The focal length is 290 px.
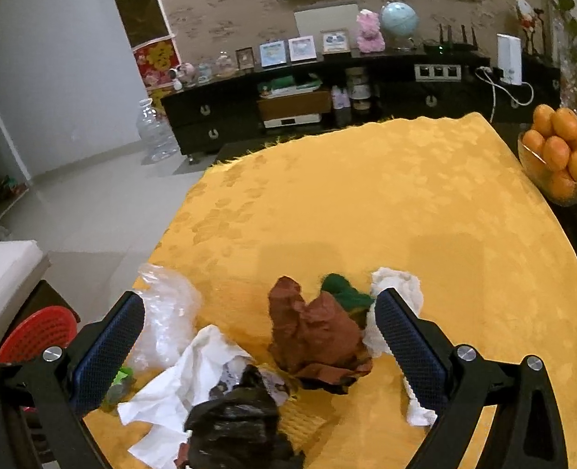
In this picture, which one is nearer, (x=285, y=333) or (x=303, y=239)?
(x=285, y=333)

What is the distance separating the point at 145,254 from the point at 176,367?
967 mm

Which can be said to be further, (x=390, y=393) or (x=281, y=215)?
(x=281, y=215)

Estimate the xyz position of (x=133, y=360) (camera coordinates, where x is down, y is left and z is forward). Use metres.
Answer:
(0.126, 0.146, 0.229)

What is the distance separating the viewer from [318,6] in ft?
4.066

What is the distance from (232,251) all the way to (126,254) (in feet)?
3.059

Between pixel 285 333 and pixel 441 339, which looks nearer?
pixel 441 339

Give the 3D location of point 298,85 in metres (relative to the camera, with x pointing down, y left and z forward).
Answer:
(-0.735, -0.063, 1.291)

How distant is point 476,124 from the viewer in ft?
1.658

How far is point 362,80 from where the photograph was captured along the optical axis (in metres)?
1.277

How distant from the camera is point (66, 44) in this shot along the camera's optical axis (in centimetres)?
140.4

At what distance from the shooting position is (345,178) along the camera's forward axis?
449 millimetres

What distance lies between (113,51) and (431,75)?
2.079m

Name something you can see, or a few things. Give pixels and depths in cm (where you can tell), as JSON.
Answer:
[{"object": "dark TV cabinet", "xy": [238, 89], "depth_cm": 126.0}, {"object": "white tissue", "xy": [405, 282], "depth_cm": 24.7}, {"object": "large water bottle", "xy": [157, 132]}, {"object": "black bag", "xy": [239, 430], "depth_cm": 11.3}]

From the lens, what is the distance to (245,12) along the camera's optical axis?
4.285 feet

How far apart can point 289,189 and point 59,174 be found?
3147 mm

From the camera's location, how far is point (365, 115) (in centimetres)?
140.2

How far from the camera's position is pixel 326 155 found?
518 mm
